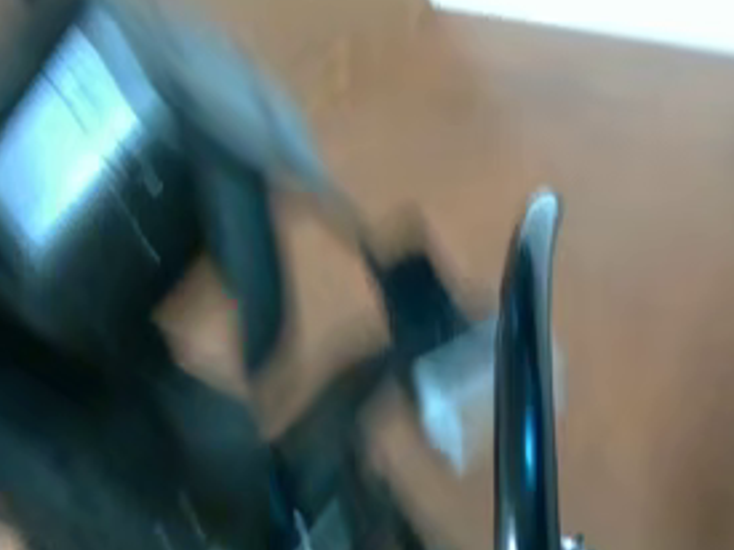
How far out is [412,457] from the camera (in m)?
0.591

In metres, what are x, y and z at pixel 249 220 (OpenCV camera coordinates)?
(-0.024, -0.012, 0.195)

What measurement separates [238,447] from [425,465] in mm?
358

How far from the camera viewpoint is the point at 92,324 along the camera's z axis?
204 millimetres

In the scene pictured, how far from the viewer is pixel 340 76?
3.274 feet

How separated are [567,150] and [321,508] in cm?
55.4

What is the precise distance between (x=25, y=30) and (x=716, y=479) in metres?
0.402

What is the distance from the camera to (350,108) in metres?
1.003

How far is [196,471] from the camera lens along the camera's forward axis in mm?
226

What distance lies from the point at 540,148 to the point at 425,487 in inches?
13.29

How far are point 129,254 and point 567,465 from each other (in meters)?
0.381

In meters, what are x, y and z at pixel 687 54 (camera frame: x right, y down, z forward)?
(0.281, -0.194, 0.735)

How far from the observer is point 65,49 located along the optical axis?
0.635 feet

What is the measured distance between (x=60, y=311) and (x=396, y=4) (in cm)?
86.1

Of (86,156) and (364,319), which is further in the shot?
(364,319)

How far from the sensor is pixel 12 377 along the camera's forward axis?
0.206 metres

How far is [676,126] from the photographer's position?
67.6 centimetres

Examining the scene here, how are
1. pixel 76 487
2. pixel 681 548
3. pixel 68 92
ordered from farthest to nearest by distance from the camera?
pixel 681 548 > pixel 76 487 > pixel 68 92

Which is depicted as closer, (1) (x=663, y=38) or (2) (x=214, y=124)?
(2) (x=214, y=124)

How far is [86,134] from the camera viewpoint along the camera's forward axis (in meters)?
0.192

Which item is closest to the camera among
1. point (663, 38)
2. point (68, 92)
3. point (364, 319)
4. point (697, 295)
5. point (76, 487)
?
point (68, 92)

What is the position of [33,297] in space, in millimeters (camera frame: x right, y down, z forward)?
(-70, 5, 202)

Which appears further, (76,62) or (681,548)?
(681,548)
